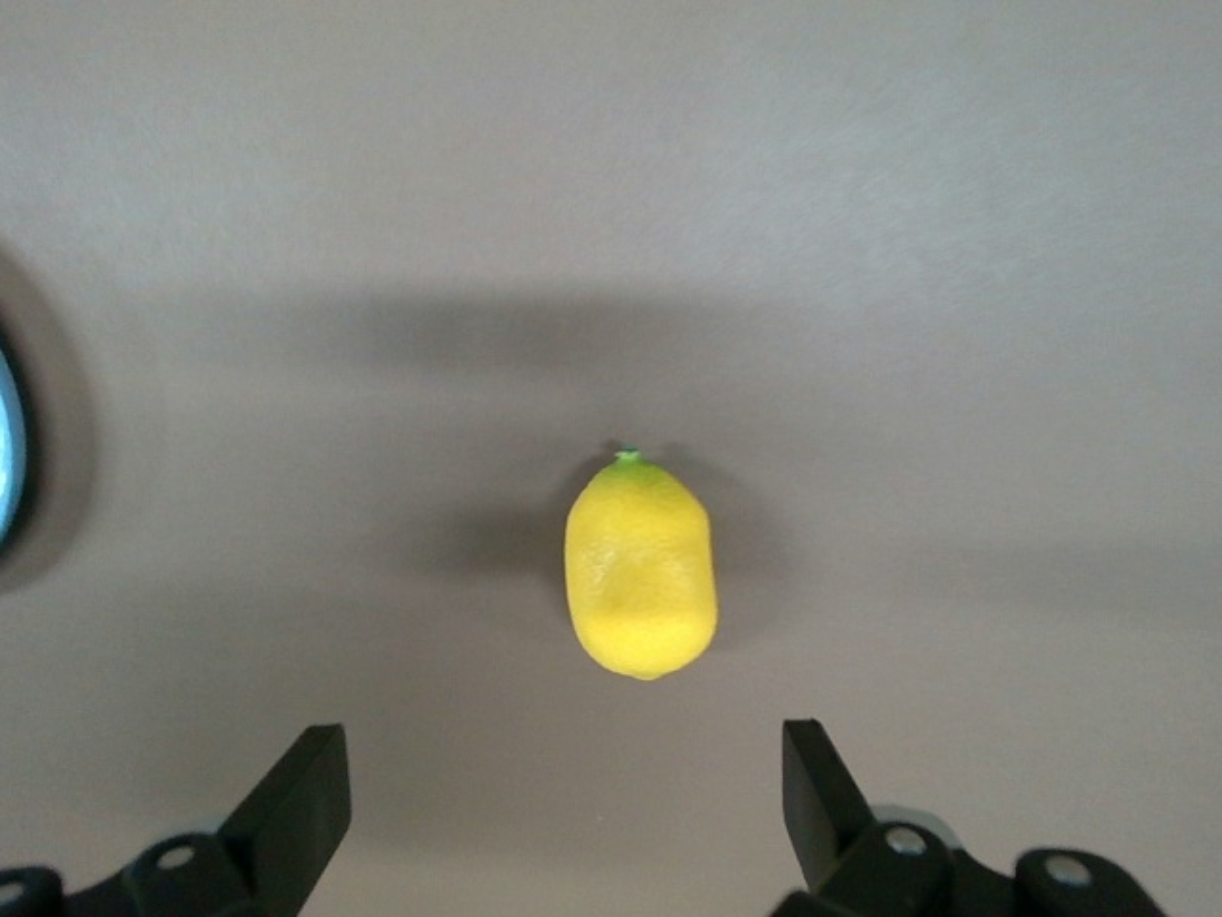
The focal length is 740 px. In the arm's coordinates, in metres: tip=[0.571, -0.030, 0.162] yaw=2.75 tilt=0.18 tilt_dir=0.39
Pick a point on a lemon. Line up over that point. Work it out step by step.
Lemon: at (638, 549)
Where the gripper would land: (621, 553)
Offset right in the image ~ 0.006 m
Offset up in the image ~ 0.001 m
Image right, in the arm's axes = (cos(yaw), sin(yaw)) = (cos(2.75), sin(2.75)) = (-0.924, 0.382)
Image up, in the arm's axes = (-sin(yaw), cos(yaw)) = (-0.382, -0.924)
Move = offset right * image right + offset up * image up = 0.006 * (-0.924, 0.382) + 0.001 * (-0.382, -0.924) = (-0.006, 0.001) m
Goal = tip + move = (0.571, -0.030) + (-0.006, 0.001) = (0.565, -0.029) m
Distance to move = sqrt((-0.006)**2 + 0.001**2) = 0.006 m
Already lined up (within 0.02 m)? 0.006 < 0.02, so yes
